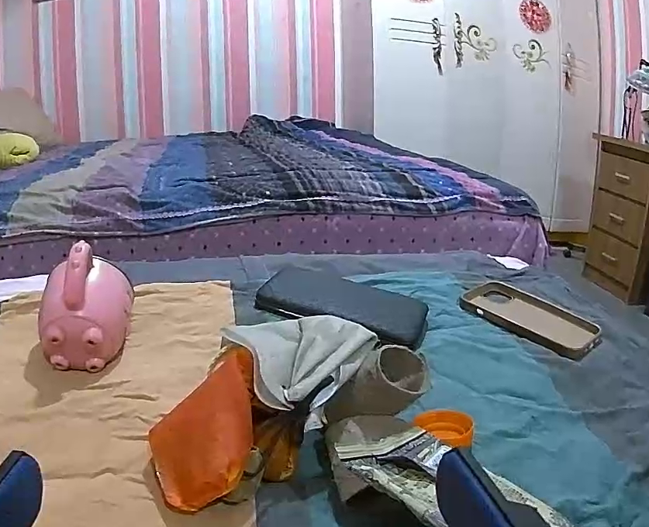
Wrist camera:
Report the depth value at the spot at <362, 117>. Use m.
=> Approximately 2.52 m
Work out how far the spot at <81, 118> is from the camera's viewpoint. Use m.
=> Approximately 2.54 m
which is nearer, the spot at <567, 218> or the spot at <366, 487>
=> The spot at <366, 487>
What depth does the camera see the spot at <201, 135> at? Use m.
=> Approximately 2.45 m
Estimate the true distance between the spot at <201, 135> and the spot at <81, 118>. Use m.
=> Approximately 0.82 m
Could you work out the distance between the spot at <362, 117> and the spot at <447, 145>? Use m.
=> Approximately 0.47 m
